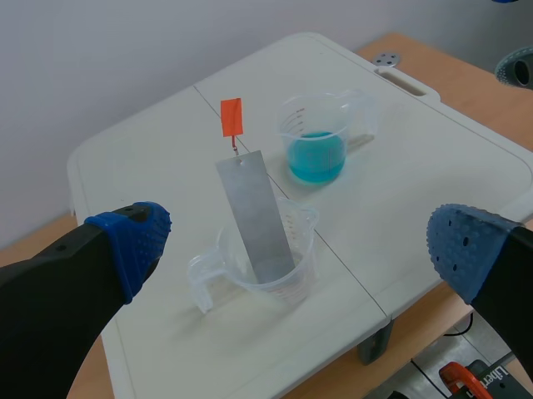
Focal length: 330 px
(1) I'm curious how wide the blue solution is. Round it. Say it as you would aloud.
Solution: seven centimetres
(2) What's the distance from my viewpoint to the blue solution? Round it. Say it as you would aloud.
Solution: forty-two centimetres
